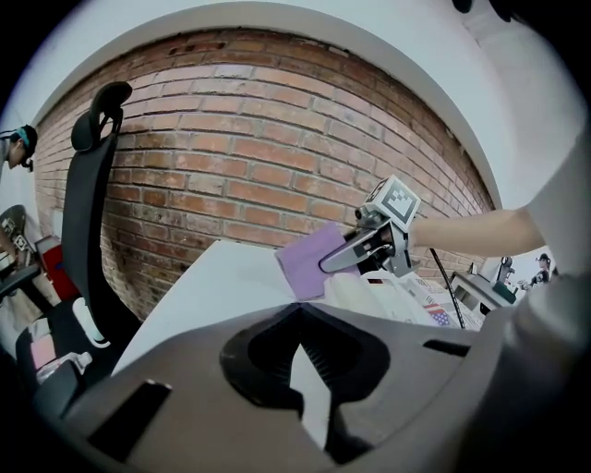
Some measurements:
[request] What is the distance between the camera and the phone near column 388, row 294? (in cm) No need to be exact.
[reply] 22 cm.
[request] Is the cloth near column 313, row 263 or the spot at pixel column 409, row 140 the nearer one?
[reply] The cloth near column 313, row 263.
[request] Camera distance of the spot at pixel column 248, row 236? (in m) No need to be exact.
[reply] 0.41 m.
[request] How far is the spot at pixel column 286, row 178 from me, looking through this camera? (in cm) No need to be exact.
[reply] 37 cm.
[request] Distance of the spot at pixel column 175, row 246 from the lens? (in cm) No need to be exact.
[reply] 39 cm.
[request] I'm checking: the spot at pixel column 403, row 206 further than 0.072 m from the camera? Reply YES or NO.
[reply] YES.
